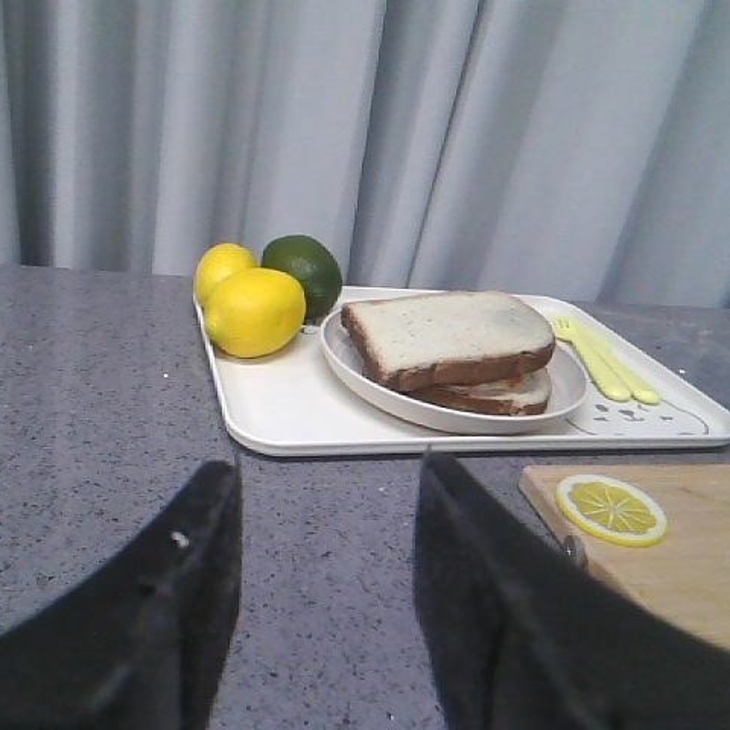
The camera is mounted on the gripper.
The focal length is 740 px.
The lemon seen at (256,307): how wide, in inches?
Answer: 2.9
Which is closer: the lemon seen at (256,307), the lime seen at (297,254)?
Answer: lemon
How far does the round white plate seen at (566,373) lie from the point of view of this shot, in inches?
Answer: 22.3
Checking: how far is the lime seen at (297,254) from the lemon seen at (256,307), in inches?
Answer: 4.0
